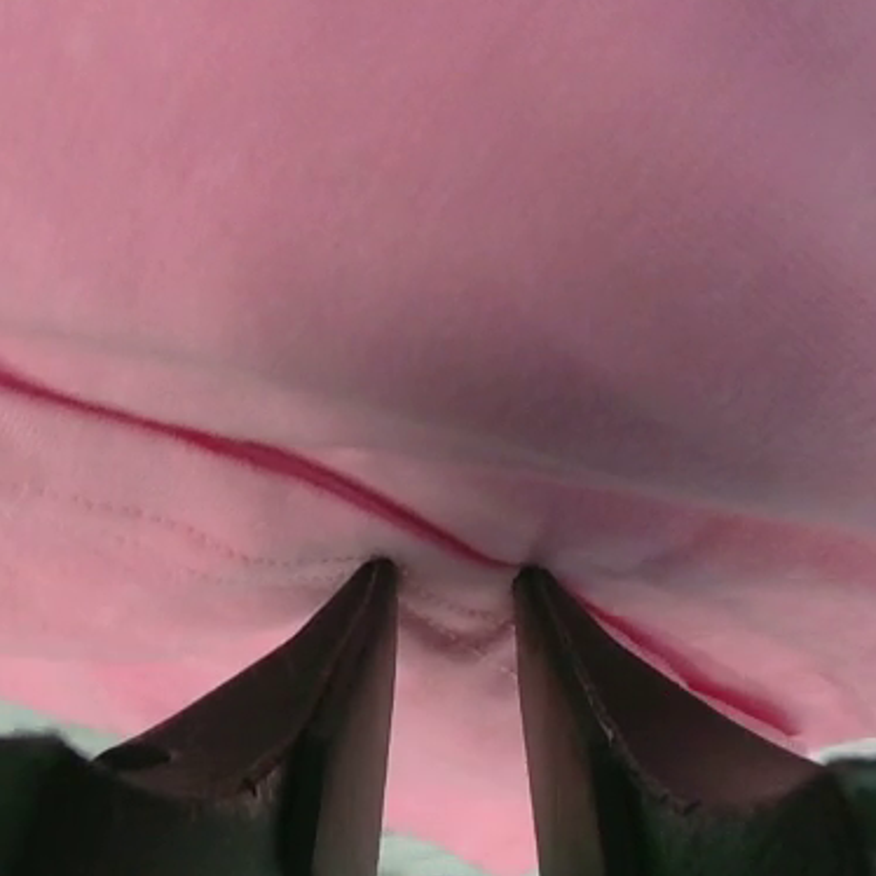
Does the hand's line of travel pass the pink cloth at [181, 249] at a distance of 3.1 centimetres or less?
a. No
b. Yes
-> a. No
